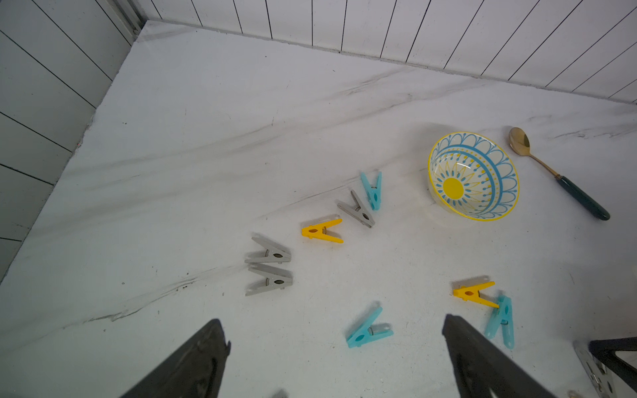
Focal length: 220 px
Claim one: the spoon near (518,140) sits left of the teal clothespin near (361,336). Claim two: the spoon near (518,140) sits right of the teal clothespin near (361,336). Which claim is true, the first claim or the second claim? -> the second claim
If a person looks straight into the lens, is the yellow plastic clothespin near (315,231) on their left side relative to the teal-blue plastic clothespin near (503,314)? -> no
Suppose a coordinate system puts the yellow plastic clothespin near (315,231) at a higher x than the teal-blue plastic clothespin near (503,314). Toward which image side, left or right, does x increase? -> left
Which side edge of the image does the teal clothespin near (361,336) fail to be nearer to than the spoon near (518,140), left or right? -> right
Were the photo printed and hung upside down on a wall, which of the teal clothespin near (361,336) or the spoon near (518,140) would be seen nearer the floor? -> the spoon
